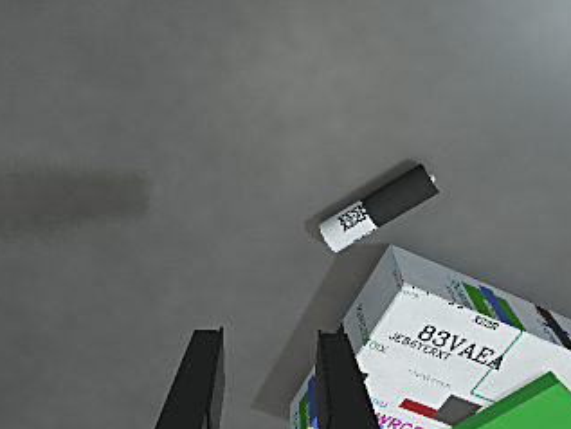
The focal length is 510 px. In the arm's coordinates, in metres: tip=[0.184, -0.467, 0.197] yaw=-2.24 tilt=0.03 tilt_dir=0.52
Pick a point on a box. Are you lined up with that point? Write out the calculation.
Box: pixel (472, 361)
Spot straight below the gripper: (279, 187)
Gap right in the image: about 0.085 m
Gap up in the image: about -0.062 m
Image right, in the arm's axes = (cos(yaw), sin(yaw)) = (cos(-2.24), sin(-2.24)) = (-0.620, -0.784)
Image up, in the arm's axes = (-sin(yaw), cos(yaw)) = (0.784, -0.620)
Move = gap right * image right + gap up * image up = 0.085 * (-0.620, -0.784) + (-0.062) * (0.784, -0.620) = (-0.101, -0.028) m
Target = tip + move = (0.184, -0.467) + (-0.101, -0.028) = (0.083, -0.495) m
Length of the move = sqrt((-0.101)^2 + (-0.028)^2) = 0.105 m
Lined up (within 0.02 m)? 0.105 >= 0.02, so no
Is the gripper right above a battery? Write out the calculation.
Battery: pixel (379, 208)
Spot straight below the gripper: (279, 187)
Gap right in the image: about 0.041 m
Gap up in the image: about -0.002 m
Image right, in the arm's axes = (cos(yaw), sin(yaw)) = (cos(-2.24), sin(-2.24)) = (-0.620, -0.784)
Image up, in the arm's axes = (-sin(yaw), cos(yaw)) = (0.784, -0.620)
Move = gap right * image right + gap up * image up = 0.041 * (-0.620, -0.784) + (-0.002) * (0.784, -0.620) = (-0.027, -0.031) m
Target = tip + move = (0.184, -0.467) + (-0.027, -0.031) = (0.157, -0.498) m
Length of the move = sqrt((-0.027)^2 + (-0.031)^2) = 0.041 m
Lined up (within 0.02 m)? 0.041 >= 0.02, so no
